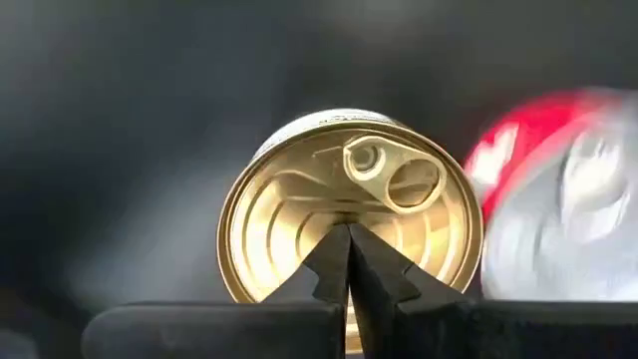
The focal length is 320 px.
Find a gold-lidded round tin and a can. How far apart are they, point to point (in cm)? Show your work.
Gold-lidded round tin: at (344, 168), depth ~ 9.8 cm
Can: at (579, 148), depth ~ 11.0 cm
Offset across the image ~ 8.3 cm
Depth offset = 11.0 - 9.8 = 1.2 cm
Distance = sqrt(offset across the image**2 + depth offset**2) = sqrt(8.3**2 + 1.2**2) = 8.4 cm
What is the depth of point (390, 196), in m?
0.101
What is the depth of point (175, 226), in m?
0.128
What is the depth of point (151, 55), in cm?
10.4
